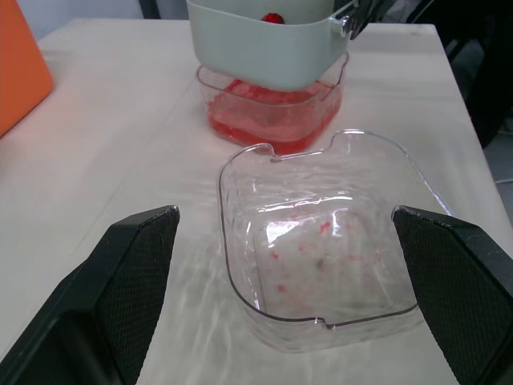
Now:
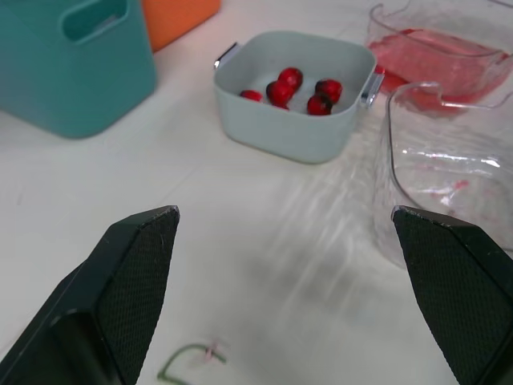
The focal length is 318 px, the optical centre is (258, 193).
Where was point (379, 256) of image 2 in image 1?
[259, 344]
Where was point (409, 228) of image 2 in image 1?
on the gripper
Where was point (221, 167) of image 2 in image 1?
hidden
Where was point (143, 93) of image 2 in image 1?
out of view
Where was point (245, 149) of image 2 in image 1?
hidden
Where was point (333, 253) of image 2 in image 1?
[211, 360]
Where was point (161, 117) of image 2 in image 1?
out of view
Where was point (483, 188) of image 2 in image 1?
[344, 224]
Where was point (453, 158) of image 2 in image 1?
[311, 200]
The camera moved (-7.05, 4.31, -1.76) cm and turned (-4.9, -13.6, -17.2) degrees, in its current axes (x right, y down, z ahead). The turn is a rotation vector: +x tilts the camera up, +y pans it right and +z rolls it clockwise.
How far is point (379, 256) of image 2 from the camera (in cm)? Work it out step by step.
Same point in image 1: (259, 344)
Lens distortion: small
Without the rotation = (259, 344) rotated by (4.9, 13.6, 17.2) degrees = (293, 319)
Shift in x = 293 - 379 = -86 px
Pixels from centre = 293 - 258 = 35 px
Depth = (focal length × move right - pixels from centre × move ahead) / shift = (318 × (-7.05) - 35 × (-1.76)) / (-86) = (-2241.9 - (-61.6)) / (-86) = -2180.3 / (-86) = 25.4 cm
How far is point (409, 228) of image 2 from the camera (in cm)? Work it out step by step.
Same point in image 1: it moves with the camera, so can't triangulate
Estimated depth ≈ 9.2 cm
